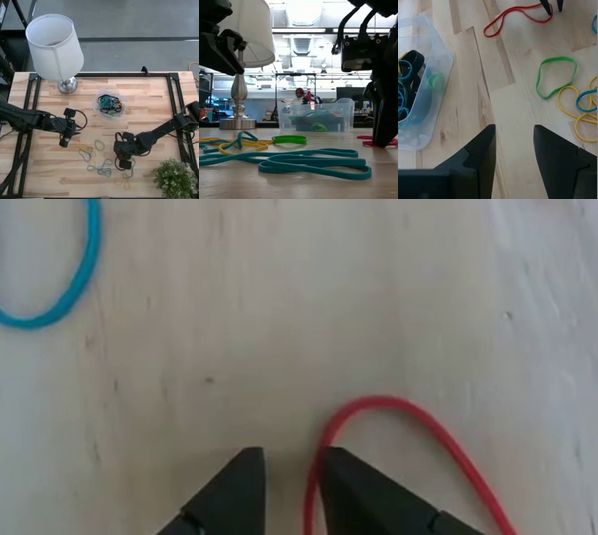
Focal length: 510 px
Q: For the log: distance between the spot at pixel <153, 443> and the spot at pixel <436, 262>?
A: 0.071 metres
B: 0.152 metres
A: A
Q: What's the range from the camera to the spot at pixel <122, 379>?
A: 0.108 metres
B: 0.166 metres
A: A
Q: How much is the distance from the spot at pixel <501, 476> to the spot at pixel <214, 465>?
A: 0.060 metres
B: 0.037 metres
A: A
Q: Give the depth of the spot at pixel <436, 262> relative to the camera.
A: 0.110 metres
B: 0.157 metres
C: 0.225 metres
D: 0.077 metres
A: A
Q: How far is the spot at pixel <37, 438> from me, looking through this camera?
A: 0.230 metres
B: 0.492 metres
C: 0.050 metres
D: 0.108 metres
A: D
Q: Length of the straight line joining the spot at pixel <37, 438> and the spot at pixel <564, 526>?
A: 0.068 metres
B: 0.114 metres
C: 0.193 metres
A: B
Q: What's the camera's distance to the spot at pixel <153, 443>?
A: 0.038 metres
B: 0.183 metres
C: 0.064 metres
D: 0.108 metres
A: D
